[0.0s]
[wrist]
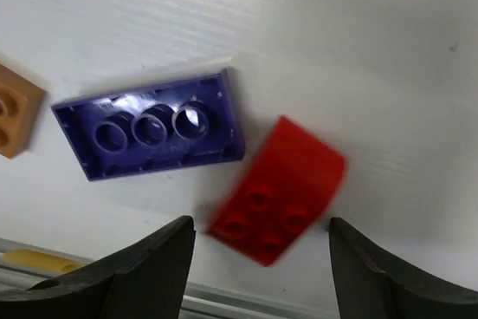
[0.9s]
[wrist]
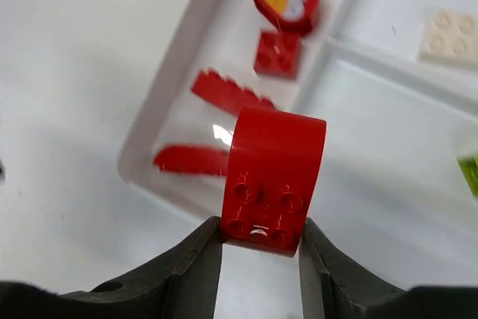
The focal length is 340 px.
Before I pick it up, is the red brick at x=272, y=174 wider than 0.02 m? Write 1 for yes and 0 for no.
1
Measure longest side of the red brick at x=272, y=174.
0.055 m
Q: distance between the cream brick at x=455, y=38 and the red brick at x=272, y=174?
0.201 m
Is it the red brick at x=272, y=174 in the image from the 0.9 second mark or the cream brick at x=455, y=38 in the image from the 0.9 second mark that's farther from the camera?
the cream brick
